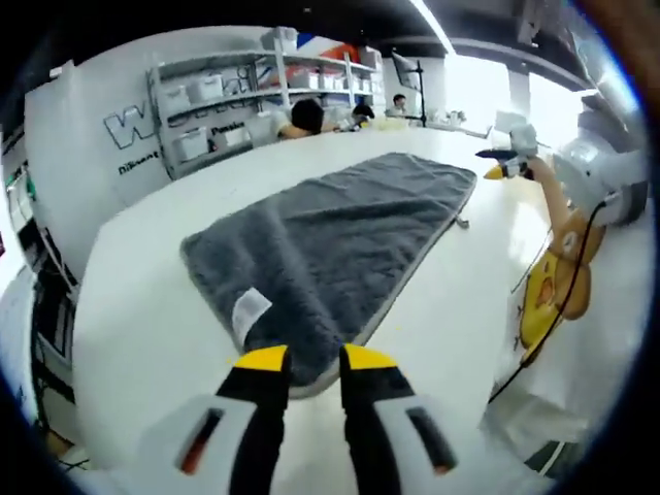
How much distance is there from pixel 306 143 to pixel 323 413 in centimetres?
123.5

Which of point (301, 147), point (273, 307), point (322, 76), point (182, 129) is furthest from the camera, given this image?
point (322, 76)

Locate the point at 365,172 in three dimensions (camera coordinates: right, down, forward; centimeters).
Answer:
(10.2, -19.1, 53.0)

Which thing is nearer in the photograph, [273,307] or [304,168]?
[273,307]

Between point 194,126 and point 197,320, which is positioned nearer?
point 197,320

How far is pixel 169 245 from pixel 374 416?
448 mm

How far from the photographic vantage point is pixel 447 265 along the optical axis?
249 millimetres

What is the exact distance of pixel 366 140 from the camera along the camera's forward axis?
1.07 meters

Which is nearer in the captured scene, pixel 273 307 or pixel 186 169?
pixel 273 307

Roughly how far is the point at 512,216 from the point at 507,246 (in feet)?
0.49

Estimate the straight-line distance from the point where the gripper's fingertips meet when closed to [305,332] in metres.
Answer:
0.06

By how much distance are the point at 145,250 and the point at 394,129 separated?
1716 mm

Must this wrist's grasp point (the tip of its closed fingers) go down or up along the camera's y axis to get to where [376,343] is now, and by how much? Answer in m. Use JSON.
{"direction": "down", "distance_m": 0.035}

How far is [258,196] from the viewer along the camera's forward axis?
493mm

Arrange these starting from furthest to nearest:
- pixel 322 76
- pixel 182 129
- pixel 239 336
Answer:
pixel 322 76 → pixel 182 129 → pixel 239 336

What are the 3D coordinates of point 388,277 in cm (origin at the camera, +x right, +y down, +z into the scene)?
(6.9, 3.3, 23.1)

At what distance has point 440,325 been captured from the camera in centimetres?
18.1

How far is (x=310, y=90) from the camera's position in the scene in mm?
2713

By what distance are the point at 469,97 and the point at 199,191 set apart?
6314 mm

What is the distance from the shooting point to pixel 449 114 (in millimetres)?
3146

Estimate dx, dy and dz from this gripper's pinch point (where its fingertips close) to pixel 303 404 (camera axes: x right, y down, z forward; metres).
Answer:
(-0.014, 0.071, 0.012)

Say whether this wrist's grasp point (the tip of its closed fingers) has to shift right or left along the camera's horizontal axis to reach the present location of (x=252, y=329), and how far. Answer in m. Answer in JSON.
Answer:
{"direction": "left", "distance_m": 0.066}

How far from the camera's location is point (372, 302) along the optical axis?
0.676 feet

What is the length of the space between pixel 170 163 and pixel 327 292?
2.47 meters

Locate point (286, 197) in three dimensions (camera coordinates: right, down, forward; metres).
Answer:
(-0.081, -0.103, 0.436)

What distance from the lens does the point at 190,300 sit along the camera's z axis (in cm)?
23.5

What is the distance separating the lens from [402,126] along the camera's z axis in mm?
1474
